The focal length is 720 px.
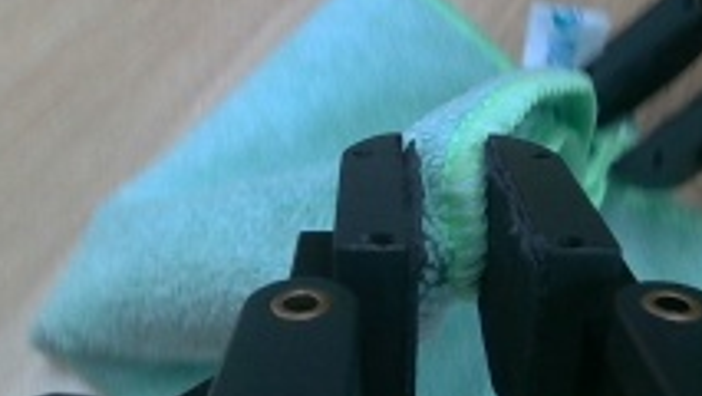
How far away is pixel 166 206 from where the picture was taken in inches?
6.70

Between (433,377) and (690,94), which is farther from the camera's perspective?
(690,94)

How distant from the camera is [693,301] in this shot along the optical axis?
0.074 meters

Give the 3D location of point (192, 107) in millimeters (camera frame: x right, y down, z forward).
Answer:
(-42, -24, 196)

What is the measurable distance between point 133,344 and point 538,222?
0.101 metres

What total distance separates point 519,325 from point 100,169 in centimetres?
13.1

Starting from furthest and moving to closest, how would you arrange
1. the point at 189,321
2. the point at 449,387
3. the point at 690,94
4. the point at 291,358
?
the point at 690,94
the point at 449,387
the point at 189,321
the point at 291,358

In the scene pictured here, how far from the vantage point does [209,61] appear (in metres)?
0.204

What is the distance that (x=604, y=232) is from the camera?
0.273 ft

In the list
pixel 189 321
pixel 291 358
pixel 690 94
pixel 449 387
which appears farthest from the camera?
pixel 690 94

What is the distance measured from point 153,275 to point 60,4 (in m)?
0.099

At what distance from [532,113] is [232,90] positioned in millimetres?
89

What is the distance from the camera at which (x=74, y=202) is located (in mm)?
181

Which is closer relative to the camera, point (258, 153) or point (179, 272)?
point (179, 272)

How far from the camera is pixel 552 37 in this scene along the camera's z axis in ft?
0.709

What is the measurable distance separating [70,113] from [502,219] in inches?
5.36

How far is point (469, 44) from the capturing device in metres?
0.208

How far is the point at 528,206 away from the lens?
9.0 cm

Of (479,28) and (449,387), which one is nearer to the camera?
(449,387)

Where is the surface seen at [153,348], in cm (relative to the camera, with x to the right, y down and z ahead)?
(-4.1, 3.2, 15.3)

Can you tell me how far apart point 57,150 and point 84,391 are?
0.206 feet

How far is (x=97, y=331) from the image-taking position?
0.158 meters

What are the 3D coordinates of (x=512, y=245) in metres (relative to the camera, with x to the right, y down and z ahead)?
(0.021, 0.006, 0.090)
